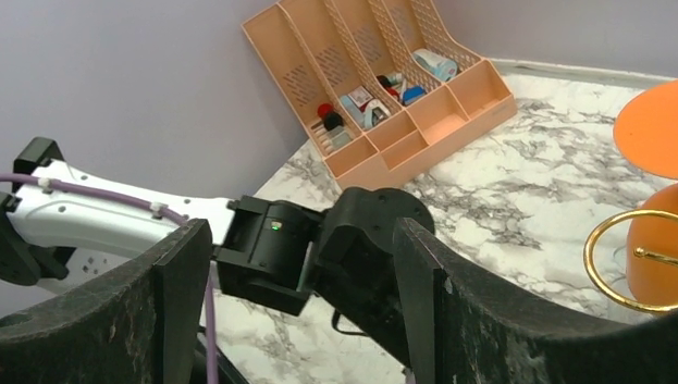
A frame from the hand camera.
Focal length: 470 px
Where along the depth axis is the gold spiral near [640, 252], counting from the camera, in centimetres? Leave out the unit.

32.1

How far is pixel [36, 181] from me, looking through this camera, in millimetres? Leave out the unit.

381

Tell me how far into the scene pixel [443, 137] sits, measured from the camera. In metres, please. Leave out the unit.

0.786

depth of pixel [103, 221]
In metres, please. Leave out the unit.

0.373

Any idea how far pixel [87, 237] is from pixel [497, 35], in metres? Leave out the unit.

0.798

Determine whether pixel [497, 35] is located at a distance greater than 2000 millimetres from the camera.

No

